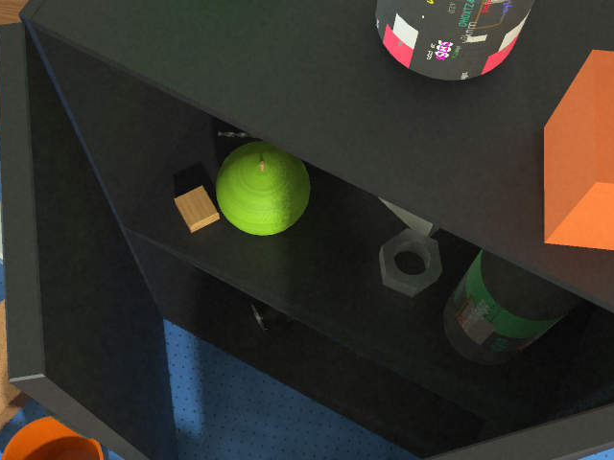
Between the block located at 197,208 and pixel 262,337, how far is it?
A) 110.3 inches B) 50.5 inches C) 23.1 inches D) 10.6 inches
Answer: D
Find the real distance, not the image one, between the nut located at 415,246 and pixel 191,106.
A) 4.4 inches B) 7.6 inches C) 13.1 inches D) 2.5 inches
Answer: B
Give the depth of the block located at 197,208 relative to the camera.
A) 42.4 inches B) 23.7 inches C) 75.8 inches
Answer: B
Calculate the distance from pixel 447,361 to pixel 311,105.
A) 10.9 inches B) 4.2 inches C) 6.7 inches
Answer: A
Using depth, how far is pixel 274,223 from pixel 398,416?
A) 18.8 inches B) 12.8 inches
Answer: B
